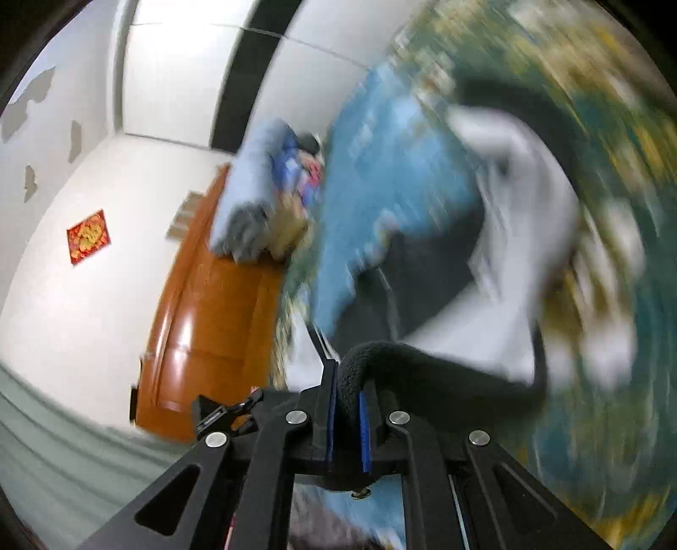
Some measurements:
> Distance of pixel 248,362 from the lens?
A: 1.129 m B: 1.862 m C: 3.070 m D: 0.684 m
A
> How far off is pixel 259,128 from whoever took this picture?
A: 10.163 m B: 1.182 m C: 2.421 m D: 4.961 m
B
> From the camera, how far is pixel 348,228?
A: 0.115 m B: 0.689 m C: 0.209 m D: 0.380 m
B
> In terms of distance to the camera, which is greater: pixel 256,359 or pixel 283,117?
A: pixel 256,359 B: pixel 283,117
B
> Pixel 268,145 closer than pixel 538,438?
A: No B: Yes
A
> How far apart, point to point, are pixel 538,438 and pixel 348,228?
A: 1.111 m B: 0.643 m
B
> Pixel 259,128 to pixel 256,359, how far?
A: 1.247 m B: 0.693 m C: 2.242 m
A
